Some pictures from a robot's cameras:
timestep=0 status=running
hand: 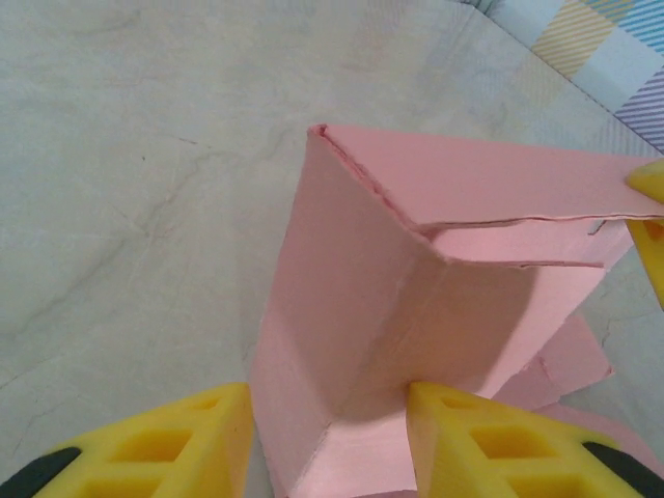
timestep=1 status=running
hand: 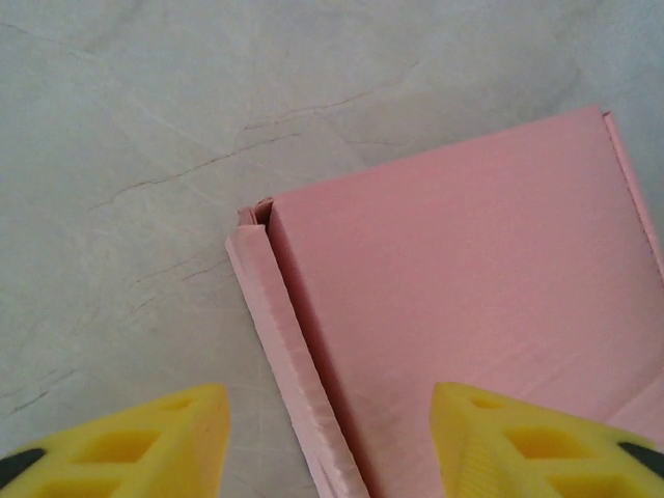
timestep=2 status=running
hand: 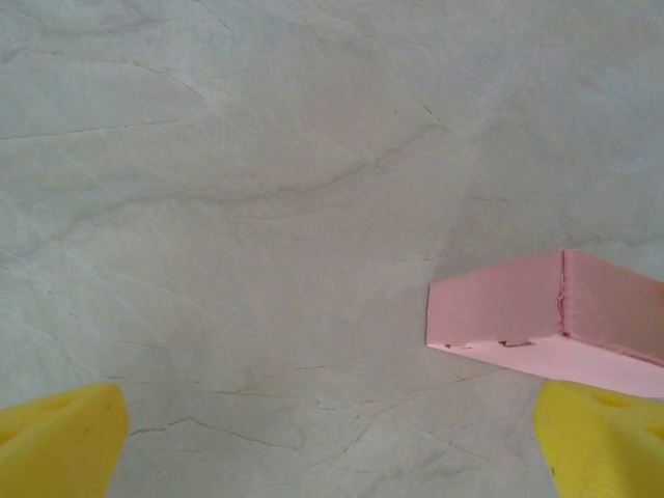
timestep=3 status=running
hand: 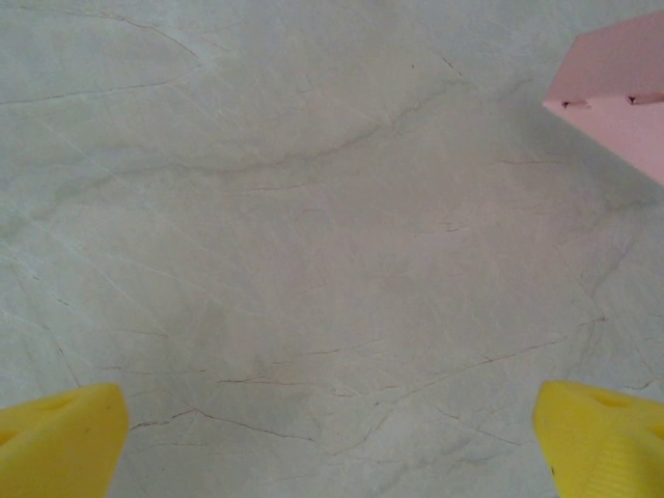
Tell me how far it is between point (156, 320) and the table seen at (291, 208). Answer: 8.8 cm
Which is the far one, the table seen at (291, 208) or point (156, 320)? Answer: the table seen at (291, 208)
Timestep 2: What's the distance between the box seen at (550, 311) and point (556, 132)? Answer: 23.8 cm
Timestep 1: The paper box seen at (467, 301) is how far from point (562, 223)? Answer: 5.2 cm
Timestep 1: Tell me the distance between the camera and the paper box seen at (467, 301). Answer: 12.0 cm
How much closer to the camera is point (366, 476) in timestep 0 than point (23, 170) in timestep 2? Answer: 9.2 cm
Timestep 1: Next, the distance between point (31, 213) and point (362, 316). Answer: 9.5 cm
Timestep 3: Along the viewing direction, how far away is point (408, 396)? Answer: 22.1 cm
